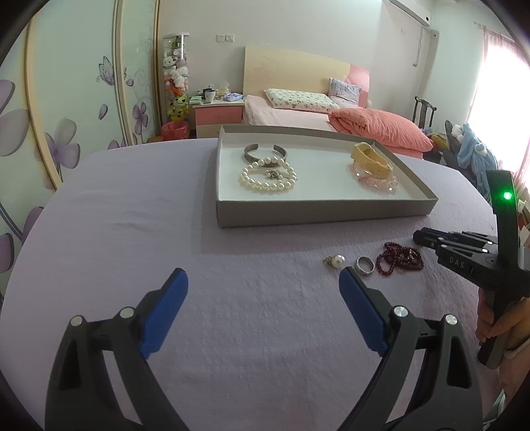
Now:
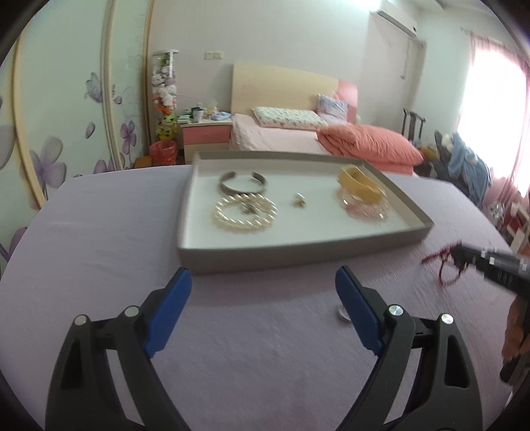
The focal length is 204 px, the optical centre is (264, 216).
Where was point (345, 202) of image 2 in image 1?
[358, 174]
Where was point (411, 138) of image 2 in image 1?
[421, 126]
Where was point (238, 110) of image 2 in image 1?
[250, 92]
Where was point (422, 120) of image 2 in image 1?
[433, 109]
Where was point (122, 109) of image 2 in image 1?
[134, 91]
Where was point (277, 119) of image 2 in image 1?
[289, 101]
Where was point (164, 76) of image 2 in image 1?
[175, 59]
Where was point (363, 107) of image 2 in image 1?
[374, 92]
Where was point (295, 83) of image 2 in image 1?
[307, 66]
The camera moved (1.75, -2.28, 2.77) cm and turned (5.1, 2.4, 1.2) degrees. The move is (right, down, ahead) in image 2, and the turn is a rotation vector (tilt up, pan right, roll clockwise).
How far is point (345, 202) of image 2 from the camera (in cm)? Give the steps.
Same point in image 1: (358, 174)
Lens distortion: too large to triangulate
Depth: about 28.0 cm
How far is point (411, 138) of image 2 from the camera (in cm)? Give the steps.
Same point in image 1: (421, 126)
Lens distortion: too large to triangulate
Depth: about 206.3 cm
